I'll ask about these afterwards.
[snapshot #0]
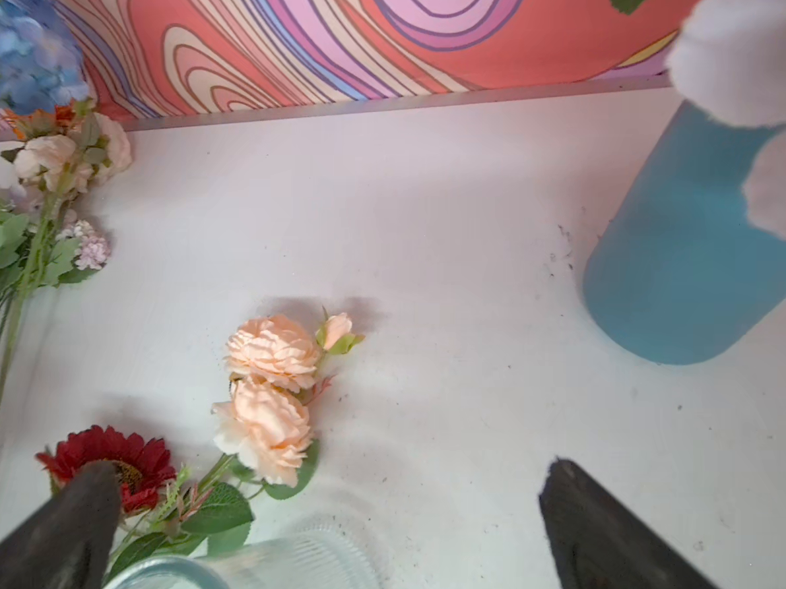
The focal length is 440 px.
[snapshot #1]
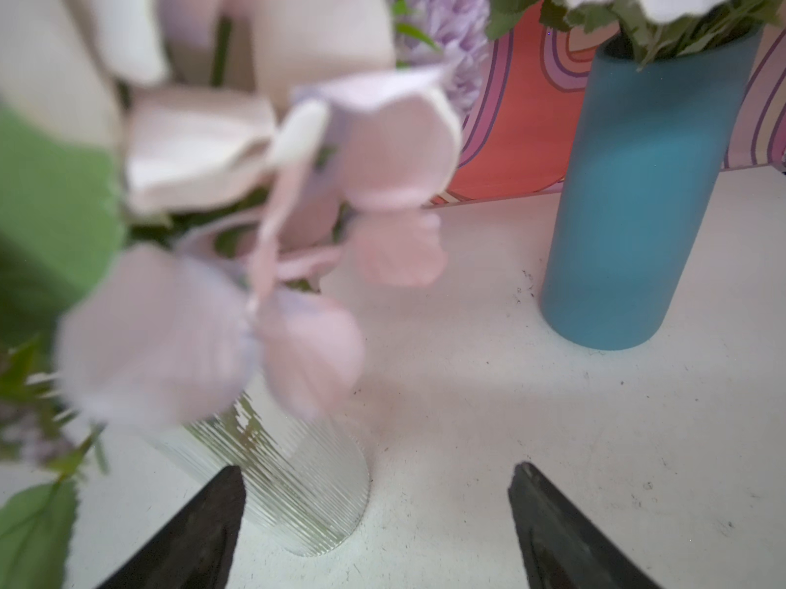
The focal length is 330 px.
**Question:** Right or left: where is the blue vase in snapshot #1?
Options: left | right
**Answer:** right

